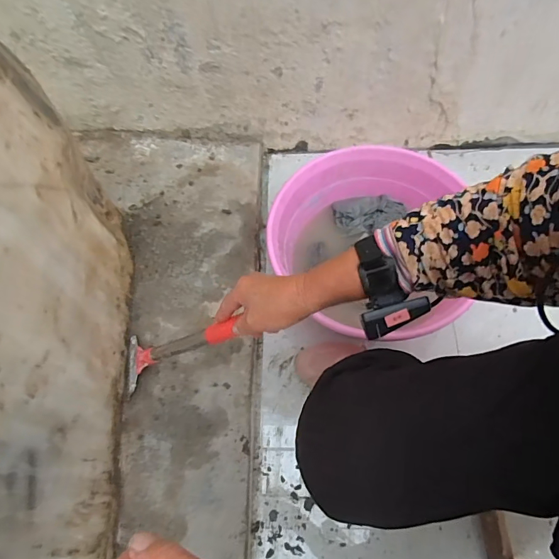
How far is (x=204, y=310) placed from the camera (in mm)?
712

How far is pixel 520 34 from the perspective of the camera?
0.64 metres

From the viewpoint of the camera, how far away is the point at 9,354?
0.40 meters

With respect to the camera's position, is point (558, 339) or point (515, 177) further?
point (558, 339)

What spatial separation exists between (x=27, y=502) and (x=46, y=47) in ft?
2.29

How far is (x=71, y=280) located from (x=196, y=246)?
0.28 metres

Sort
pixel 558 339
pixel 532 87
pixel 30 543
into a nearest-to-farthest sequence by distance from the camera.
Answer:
1. pixel 558 339
2. pixel 30 543
3. pixel 532 87

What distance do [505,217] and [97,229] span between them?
1.717 feet

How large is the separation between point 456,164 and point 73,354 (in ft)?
2.60

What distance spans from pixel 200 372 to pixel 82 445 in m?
0.20

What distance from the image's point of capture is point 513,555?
0.55 meters

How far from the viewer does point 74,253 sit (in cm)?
52.8

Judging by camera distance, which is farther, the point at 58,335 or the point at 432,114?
the point at 432,114

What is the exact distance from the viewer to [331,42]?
68.9 cm

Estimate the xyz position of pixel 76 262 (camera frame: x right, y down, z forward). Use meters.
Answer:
(-0.255, -0.020, 0.532)

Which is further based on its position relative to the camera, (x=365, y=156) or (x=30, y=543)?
(x=365, y=156)

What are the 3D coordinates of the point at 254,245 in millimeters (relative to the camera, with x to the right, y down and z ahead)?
(-43, -61, 767)

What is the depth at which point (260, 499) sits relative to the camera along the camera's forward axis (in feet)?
2.10

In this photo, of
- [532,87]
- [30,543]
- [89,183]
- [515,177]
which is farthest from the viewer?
[532,87]

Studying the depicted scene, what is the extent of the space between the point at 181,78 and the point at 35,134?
37.8 cm

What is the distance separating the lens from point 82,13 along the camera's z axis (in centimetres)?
67.6

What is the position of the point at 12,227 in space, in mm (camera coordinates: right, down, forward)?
(-257, -49, 414)

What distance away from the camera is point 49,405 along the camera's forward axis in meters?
0.46
